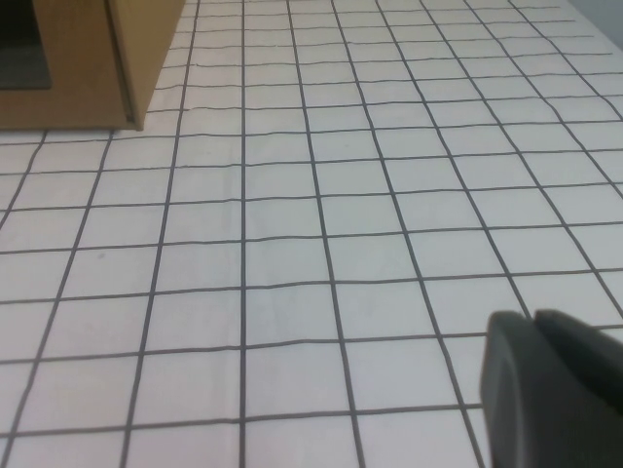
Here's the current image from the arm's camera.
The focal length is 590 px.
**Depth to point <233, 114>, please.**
18.0 inches

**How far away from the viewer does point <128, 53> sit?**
15.6 inches

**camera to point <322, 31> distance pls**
23.0 inches

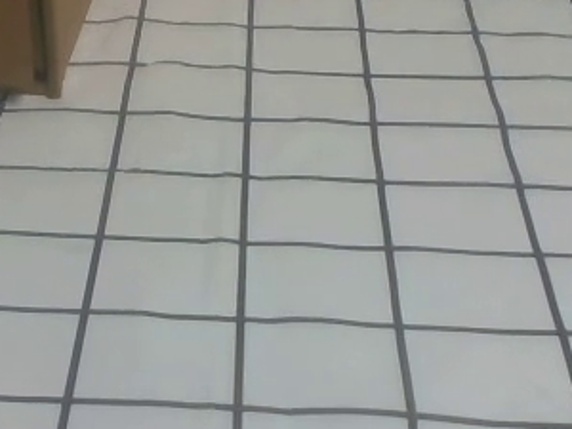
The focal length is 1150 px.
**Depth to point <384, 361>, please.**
13.3 inches

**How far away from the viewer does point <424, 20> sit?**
20.7 inches

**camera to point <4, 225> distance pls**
15.0 inches

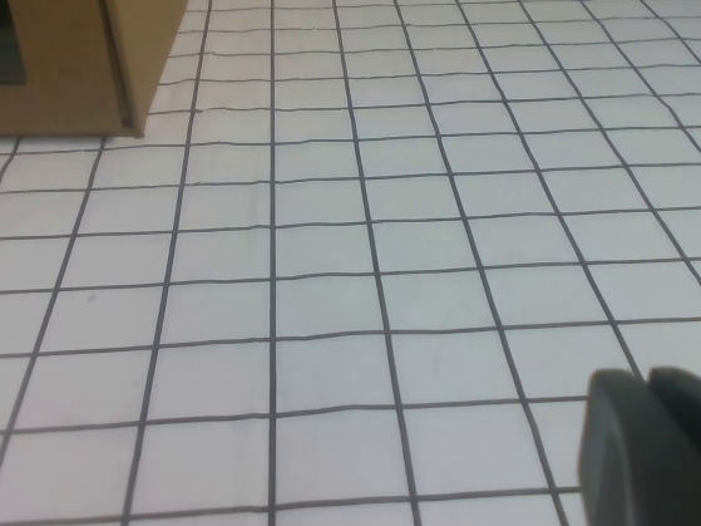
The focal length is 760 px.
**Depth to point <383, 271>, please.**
13.7 inches

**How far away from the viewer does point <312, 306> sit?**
13.0 inches

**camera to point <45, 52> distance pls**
15.6 inches

